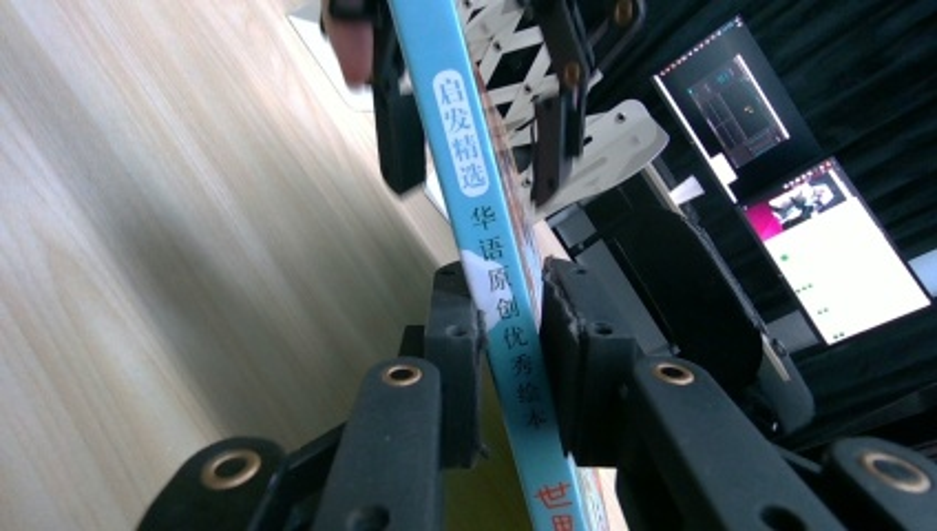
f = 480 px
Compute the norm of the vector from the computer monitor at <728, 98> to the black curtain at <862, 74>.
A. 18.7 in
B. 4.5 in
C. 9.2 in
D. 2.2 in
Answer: A.
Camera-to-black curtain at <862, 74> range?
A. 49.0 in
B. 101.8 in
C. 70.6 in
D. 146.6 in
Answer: C.
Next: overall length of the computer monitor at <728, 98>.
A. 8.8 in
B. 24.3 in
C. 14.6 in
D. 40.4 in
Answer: B.
